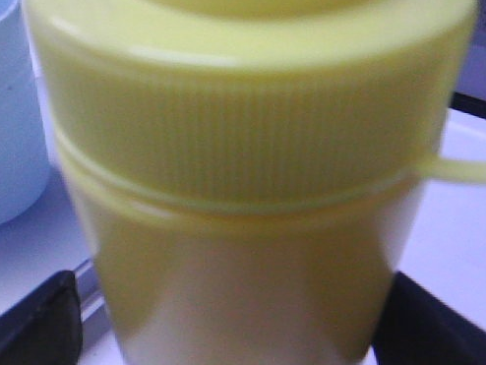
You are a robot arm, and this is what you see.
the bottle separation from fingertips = 0.073 m
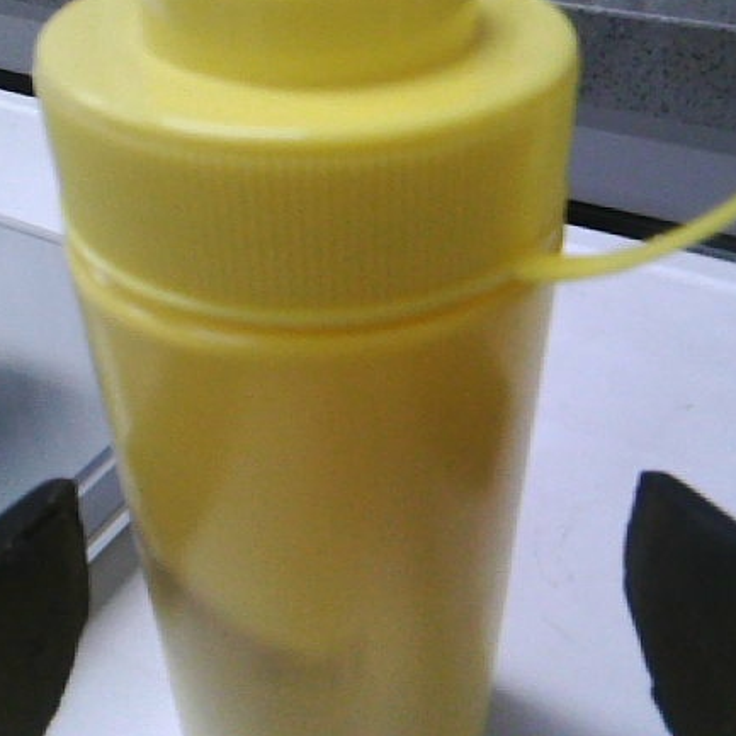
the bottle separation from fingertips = 0.063 m
